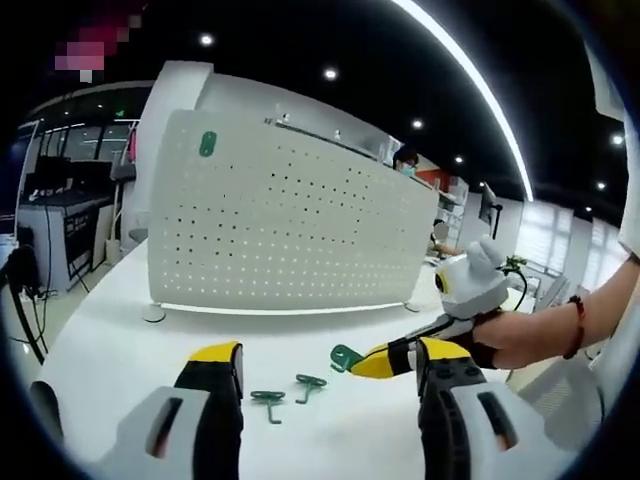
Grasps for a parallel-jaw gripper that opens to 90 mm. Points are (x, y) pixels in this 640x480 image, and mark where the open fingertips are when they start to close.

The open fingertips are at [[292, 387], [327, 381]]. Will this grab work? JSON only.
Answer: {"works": false, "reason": "slips"}

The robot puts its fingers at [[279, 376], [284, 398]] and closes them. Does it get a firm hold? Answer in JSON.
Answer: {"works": false, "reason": "misses"}

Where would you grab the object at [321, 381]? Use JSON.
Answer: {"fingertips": [[307, 372], [314, 396]]}

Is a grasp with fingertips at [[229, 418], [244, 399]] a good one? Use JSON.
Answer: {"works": false, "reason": "misses"}

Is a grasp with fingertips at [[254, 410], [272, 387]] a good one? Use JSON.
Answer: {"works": true}

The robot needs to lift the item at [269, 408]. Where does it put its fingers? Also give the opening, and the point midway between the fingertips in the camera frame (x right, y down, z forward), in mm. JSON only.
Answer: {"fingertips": [[259, 411], [274, 391]], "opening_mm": 43, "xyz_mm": [-74, 198, 207]}

